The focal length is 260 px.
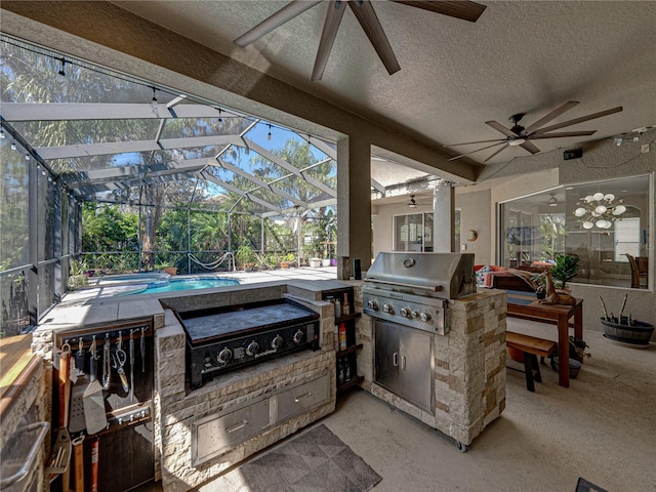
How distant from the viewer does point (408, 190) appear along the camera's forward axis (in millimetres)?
6254

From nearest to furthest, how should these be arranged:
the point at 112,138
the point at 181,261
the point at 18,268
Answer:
1. the point at 18,268
2. the point at 112,138
3. the point at 181,261

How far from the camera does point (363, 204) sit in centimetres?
313

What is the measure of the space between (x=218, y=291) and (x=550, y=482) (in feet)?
8.47

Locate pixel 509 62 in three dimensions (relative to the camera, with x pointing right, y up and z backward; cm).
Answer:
(155, 157, -224)

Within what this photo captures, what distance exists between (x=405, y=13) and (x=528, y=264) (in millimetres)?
6304

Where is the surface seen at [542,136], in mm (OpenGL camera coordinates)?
(2610, 1327, -3193)

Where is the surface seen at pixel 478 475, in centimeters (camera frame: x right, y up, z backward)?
(94, -143, -164)

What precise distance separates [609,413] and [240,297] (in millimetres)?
3287

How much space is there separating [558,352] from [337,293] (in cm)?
250

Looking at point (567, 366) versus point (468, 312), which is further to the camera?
point (567, 366)

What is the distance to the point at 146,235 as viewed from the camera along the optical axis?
7684mm

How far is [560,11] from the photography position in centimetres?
174

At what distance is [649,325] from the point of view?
11.7 ft

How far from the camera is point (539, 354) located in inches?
96.4

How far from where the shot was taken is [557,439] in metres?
1.93

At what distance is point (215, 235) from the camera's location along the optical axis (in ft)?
29.6

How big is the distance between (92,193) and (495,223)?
9.98 metres

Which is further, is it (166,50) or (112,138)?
(112,138)

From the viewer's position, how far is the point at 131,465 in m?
1.50

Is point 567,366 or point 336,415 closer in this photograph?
point 336,415

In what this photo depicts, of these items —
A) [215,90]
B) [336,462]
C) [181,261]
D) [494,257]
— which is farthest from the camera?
[181,261]

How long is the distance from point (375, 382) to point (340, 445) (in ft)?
2.15
